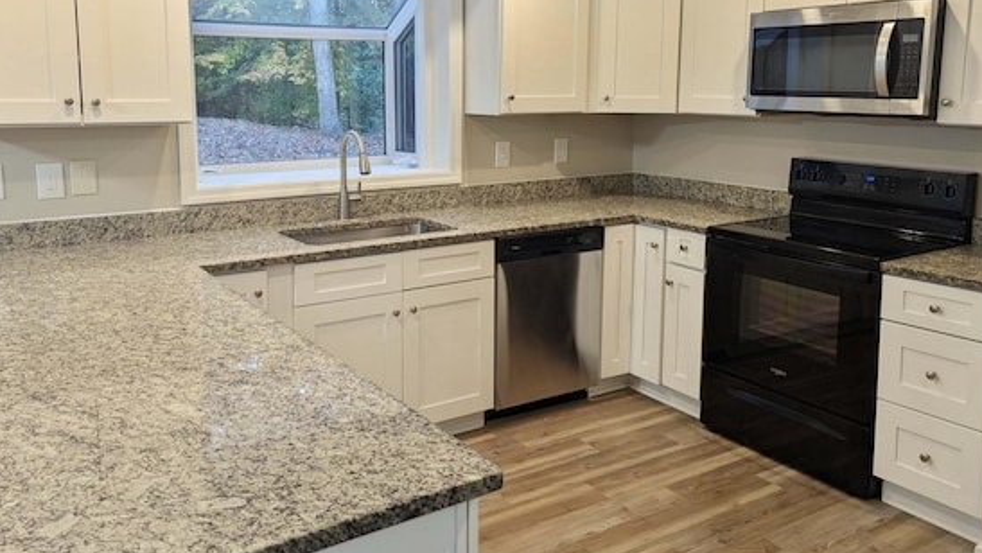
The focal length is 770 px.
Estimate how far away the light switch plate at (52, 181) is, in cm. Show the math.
Endpoints: (50, 162), (50, 199)
Actual size ≈ 13.1 cm
Apparent size = 199 - 162 = 37 px
Depth = focal length · actual size / apparent size = 770 · 13.1 / 37 = 272.6 cm
